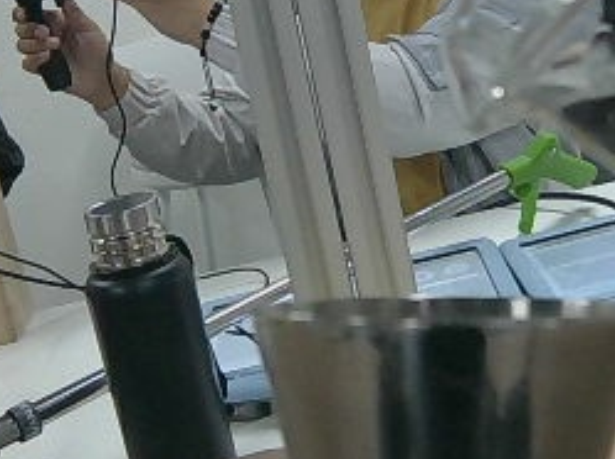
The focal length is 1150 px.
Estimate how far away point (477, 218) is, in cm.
124.6
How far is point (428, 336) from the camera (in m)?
0.10
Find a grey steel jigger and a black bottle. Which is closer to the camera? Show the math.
Grey steel jigger: at (448, 425), depth ≈ 10.7 cm
Black bottle: at (142, 289), depth ≈ 72.6 cm
Compare the depths: 10.7 < 72.6
Closer: grey steel jigger
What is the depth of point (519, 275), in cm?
101.4
